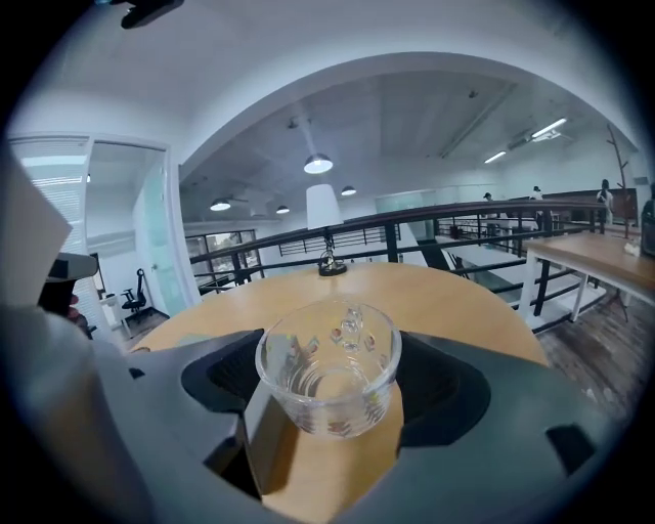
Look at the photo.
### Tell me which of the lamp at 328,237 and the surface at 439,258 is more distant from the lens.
The surface at 439,258.

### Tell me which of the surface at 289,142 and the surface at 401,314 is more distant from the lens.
The surface at 289,142.

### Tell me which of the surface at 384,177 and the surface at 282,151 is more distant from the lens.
The surface at 384,177.

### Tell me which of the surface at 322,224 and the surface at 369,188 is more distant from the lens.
The surface at 369,188.

